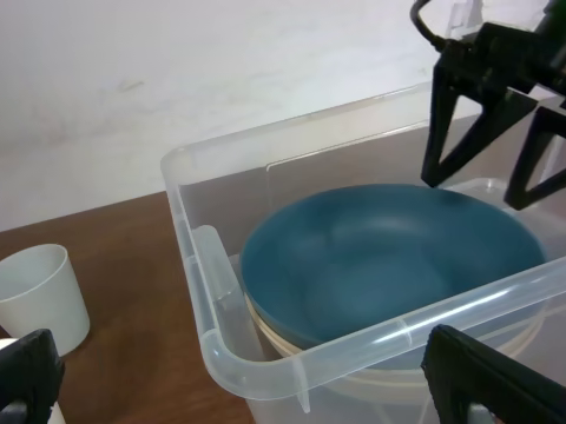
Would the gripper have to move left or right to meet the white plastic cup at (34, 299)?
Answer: I'm going with left.
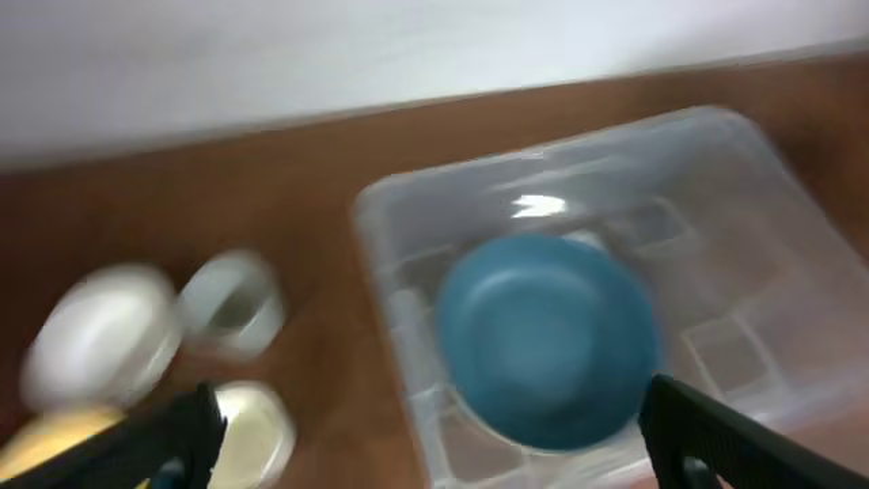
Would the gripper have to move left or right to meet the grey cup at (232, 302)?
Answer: I'm going with left.
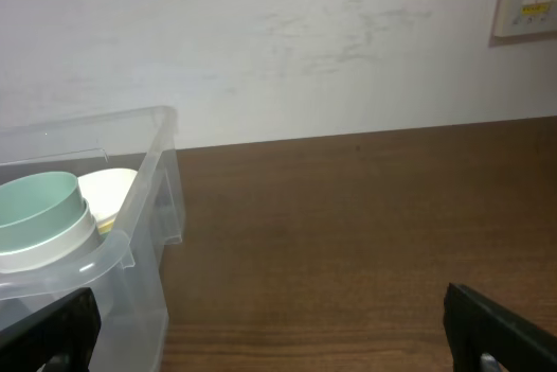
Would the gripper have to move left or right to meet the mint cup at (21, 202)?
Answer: I'm going with left.
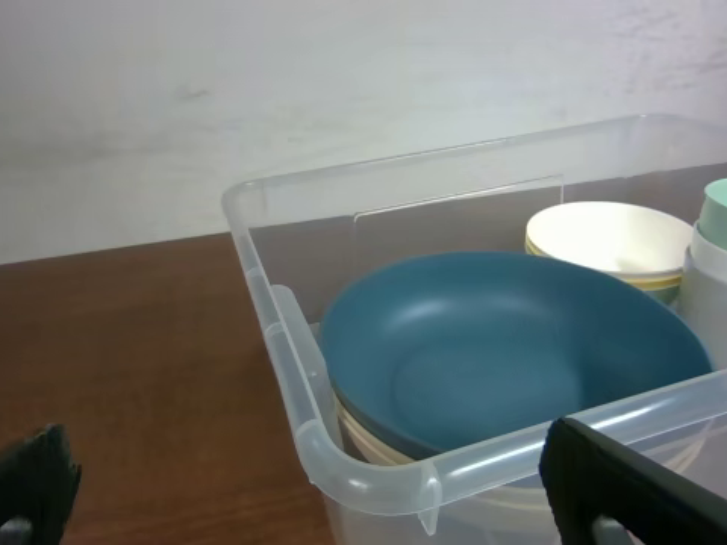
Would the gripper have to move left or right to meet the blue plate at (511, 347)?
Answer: I'm going with right.
